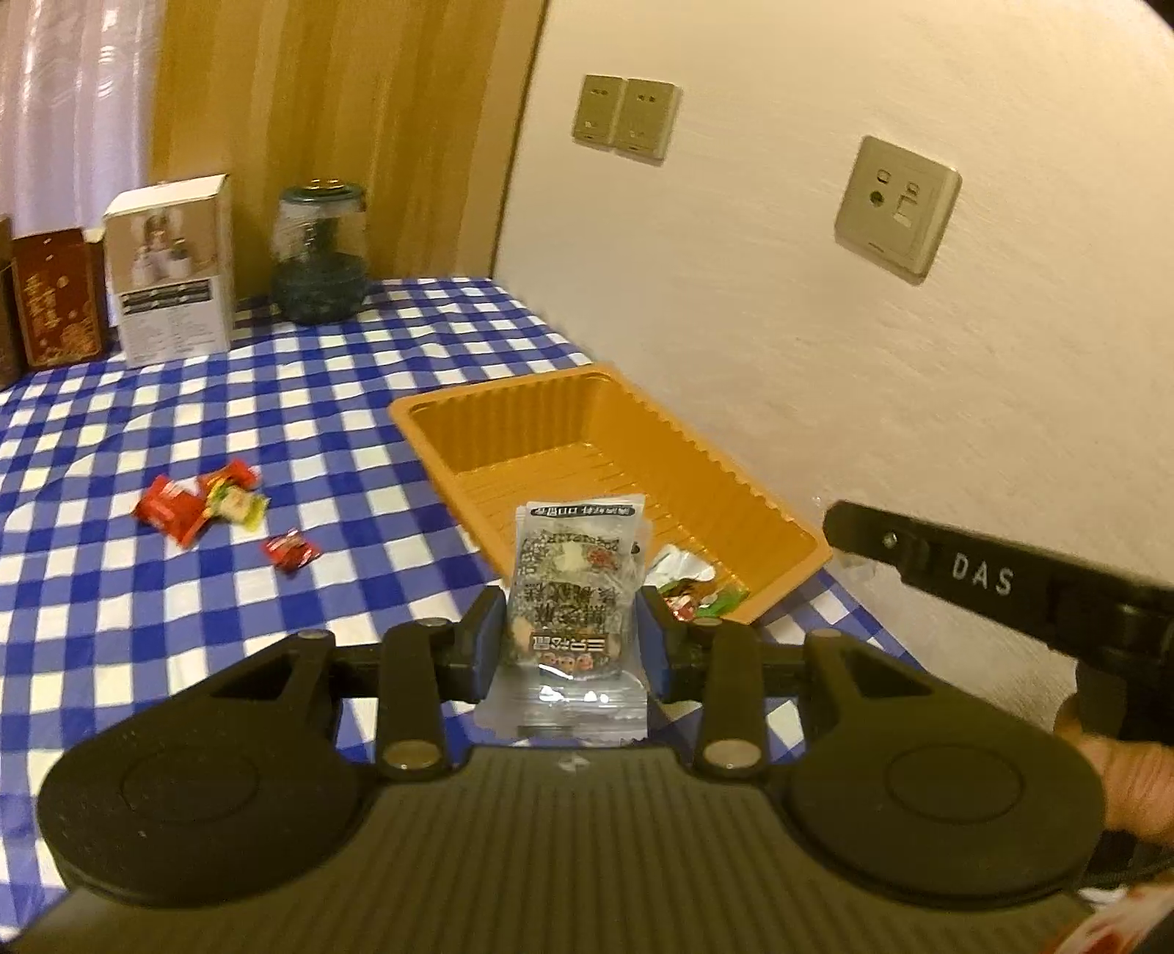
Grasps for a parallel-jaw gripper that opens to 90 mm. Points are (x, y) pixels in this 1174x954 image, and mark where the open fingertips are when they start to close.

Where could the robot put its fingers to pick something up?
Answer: [[271, 532], [313, 583]]

